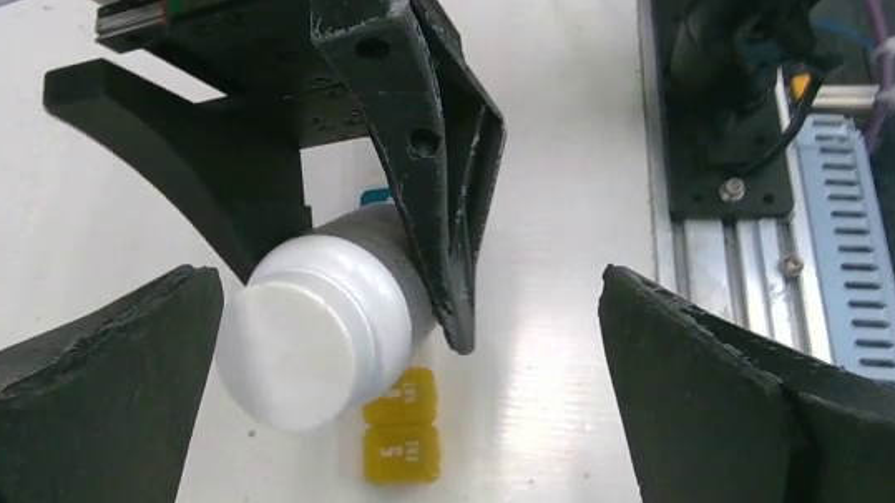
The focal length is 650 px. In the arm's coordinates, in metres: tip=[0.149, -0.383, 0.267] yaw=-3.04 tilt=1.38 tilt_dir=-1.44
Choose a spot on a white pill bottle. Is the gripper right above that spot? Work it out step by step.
White pill bottle: at (329, 321)
Where the gripper would land: (480, 447)
Offset right in the image ≈ -0.020 m
Offset up in the image ≈ -0.005 m, after correcting for the viewing angle (in raw pixels, the point is above the landing spot)
Image right, in the arm's axes = (cos(yaw), sin(yaw)) = (cos(-3.04), sin(-3.04)) = (-0.995, -0.101)
Image up, in the arm's axes = (-sin(yaw), cos(yaw)) = (0.101, -0.995)
Move = offset right * image right + offset up * image up = -0.020 * (-0.995, -0.101) + (-0.005) * (0.101, -0.995) = (0.019, 0.007) m
New position = tip + move = (0.149, -0.383) + (0.019, 0.007) = (0.168, -0.376) m
Length of the move = sqrt(0.019^2 + 0.007^2) = 0.02025 m
Lined up (within 0.02 m)? 0.02025 >= 0.02, so no
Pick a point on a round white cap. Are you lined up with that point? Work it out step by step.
Round white cap: at (296, 351)
Where the gripper would land: (480, 447)
Offset right in the image ≈ -0.029 m
Offset up in the image ≈ -0.011 m, after correcting for the viewing angle (in raw pixels, the point is above the landing spot)
Image right, in the arm's axes = (cos(yaw), sin(yaw)) = (cos(-3.04), sin(-3.04)) = (-0.995, -0.101)
Image up, in the arm's axes = (-sin(yaw), cos(yaw)) = (0.101, -0.995)
Move = offset right * image right + offset up * image up = -0.029 * (-0.995, -0.101) + (-0.011) * (0.101, -0.995) = (0.028, 0.014) m
New position = tip + move = (0.149, -0.383) + (0.028, 0.014) = (0.177, -0.369) m
Length of the move = sqrt(0.028^2 + 0.014^2) = 0.031 m
Lined up (within 0.02 m)? 0.031 >= 0.02, so no
